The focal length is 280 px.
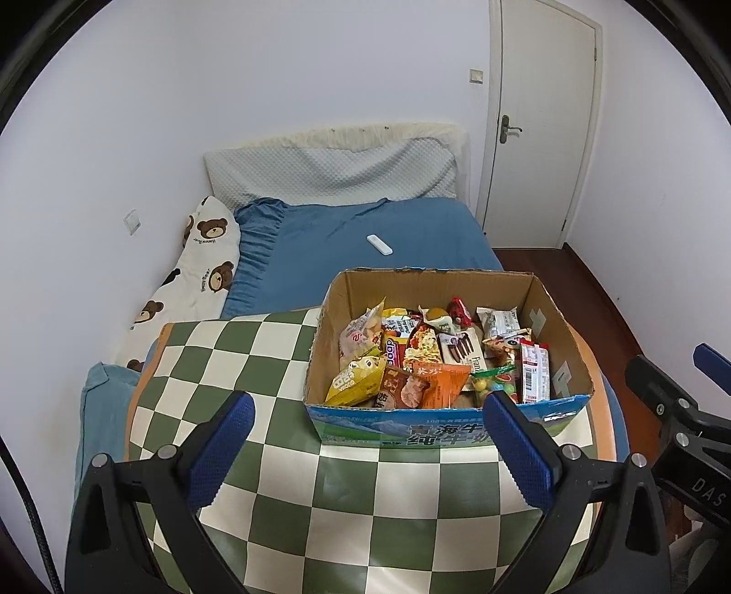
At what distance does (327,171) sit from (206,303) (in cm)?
93.6

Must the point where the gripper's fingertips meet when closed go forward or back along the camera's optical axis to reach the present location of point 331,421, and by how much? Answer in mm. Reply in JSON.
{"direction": "forward", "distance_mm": 146}

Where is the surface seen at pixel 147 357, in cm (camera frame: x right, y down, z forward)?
(-52.1, 11.4, 51.3)

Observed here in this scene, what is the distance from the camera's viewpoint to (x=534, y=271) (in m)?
1.741

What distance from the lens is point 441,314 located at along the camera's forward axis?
0.417m

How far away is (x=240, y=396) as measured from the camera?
96mm

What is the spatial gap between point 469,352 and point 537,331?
0.125m

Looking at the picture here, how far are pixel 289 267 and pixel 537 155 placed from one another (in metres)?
1.666

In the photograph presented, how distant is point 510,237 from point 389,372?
6.367 ft

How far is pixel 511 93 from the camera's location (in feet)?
3.575

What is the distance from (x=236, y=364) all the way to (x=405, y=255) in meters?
0.886

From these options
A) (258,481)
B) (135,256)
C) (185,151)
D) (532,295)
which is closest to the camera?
(258,481)

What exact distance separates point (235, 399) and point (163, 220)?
1.357 m

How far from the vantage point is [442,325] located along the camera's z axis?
413mm

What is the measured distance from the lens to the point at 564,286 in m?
1.619

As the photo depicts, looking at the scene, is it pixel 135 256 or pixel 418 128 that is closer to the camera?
pixel 135 256

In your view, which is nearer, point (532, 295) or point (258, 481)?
point (258, 481)

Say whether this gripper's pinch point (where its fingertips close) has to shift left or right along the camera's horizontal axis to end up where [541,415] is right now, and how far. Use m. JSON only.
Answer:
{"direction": "right", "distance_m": 0.191}

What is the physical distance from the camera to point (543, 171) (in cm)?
144.4

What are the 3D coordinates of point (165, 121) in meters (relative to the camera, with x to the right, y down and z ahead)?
(-0.990, -0.924, 0.874)

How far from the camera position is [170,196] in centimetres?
103.8

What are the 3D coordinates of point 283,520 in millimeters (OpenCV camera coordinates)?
(-104, 266, 270)

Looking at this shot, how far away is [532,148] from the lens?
133.6 cm

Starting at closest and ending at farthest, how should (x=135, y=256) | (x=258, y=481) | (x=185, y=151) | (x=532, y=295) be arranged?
(x=258, y=481), (x=532, y=295), (x=135, y=256), (x=185, y=151)

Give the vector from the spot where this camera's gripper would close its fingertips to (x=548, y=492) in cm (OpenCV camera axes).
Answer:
(4.9, 1.4, -7.9)

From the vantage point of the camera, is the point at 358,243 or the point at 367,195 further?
the point at 367,195

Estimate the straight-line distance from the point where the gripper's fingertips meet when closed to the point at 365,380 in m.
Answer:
0.191
